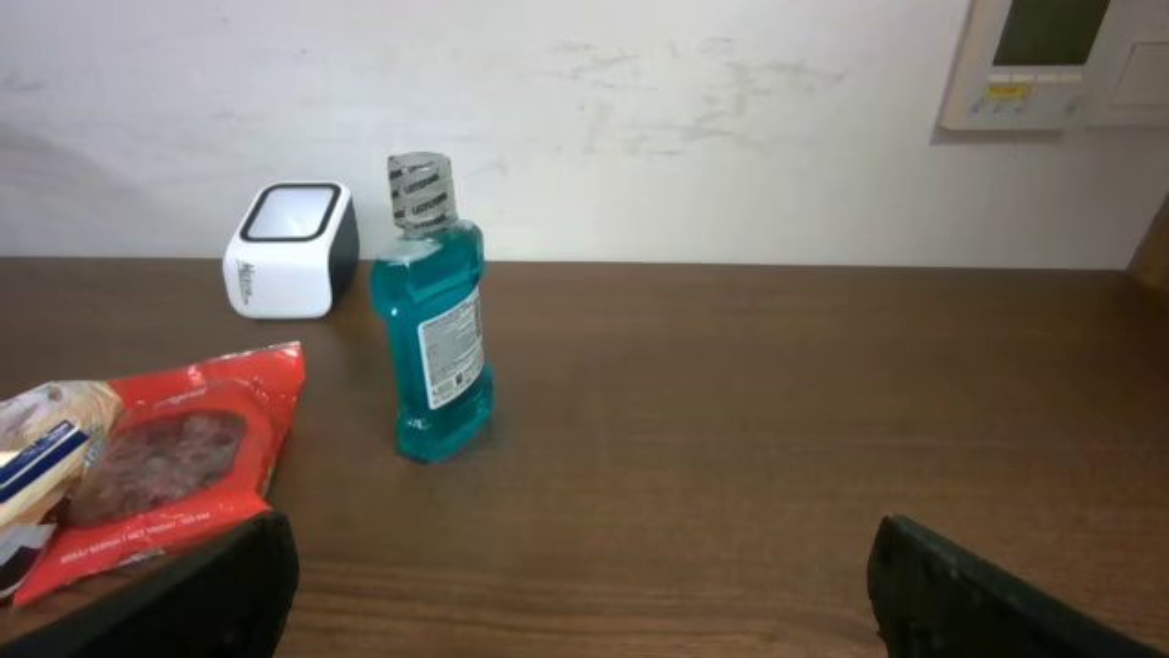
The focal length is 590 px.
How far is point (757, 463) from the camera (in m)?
0.360
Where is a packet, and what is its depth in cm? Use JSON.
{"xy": [176, 474], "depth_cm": 30.5}
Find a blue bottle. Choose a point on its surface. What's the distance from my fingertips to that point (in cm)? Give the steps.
Where the fingertips would meet: at (577, 544), depth ≈ 9.5 cm
Blue bottle: at (428, 267), depth ≈ 30.1 cm
Forward = object depth - fingertip depth = 30.1 - 9.5 = 20.6 cm
Right of the fingertips ≈ -7.6 cm
Down from the fingertips ≈ -6.5 cm
Distance = √(forward² + right² + down²) = √(20.6² + (-7.6)² + (-6.5)²) = 22.9 cm
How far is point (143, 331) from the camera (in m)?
0.500
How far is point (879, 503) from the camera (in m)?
0.331
